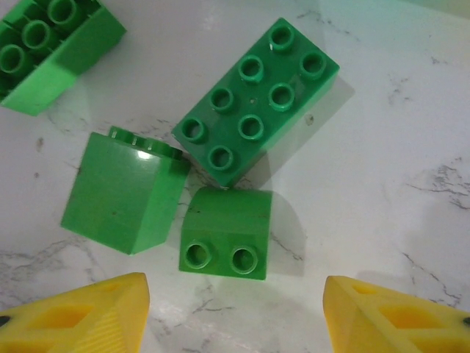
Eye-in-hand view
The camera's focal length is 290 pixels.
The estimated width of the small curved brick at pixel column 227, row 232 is 1.2 in.
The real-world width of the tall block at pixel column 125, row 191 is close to 1.7 in.
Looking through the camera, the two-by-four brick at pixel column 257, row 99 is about 4.3 in away.
